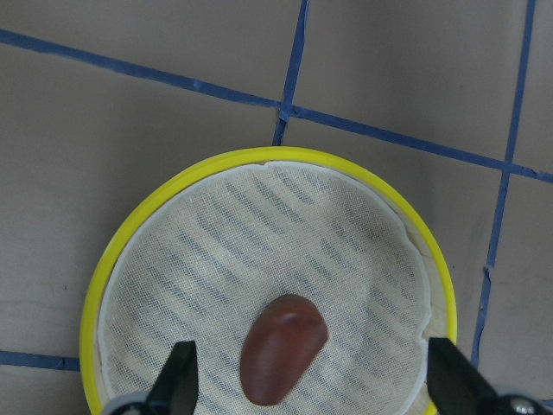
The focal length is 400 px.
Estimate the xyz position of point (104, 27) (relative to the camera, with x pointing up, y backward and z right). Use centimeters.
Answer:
(14.5, -31.9, -13.9)

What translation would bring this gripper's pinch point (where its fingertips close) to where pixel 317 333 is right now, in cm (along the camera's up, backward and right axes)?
(-1.6, -7.7, 1.0)

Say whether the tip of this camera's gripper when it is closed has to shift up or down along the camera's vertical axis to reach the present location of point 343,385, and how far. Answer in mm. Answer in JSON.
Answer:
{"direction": "down", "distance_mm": 64}

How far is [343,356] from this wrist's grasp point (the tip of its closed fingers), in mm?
127

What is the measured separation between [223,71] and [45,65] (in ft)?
0.451

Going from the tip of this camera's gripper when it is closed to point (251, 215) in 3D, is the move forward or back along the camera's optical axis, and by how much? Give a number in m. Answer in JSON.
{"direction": "forward", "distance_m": 0.094}

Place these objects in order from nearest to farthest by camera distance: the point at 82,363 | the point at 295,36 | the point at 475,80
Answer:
the point at 82,363
the point at 295,36
the point at 475,80

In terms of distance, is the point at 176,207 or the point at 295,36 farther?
the point at 295,36

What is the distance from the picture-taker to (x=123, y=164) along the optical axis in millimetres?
324

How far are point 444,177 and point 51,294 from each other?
36.4cm

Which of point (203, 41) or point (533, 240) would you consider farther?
point (533, 240)

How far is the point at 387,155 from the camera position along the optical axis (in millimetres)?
380

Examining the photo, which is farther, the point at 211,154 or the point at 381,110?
the point at 381,110

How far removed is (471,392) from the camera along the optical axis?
4.50 inches

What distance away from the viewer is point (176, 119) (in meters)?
0.333

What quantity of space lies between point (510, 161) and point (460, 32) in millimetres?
140

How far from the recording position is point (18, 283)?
1.007 feet

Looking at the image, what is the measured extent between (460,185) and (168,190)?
30.0 centimetres

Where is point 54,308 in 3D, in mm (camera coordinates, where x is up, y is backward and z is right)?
(-78, -313, -176)

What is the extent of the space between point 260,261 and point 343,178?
75 mm

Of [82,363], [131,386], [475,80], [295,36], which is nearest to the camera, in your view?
[82,363]

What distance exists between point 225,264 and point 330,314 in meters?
0.080

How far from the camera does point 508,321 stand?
16.40 inches

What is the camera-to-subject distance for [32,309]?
309mm

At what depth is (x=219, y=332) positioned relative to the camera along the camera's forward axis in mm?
256

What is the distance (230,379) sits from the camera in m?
0.260

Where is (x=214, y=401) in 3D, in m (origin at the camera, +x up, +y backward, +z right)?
(-0.124, -0.259, -0.041)
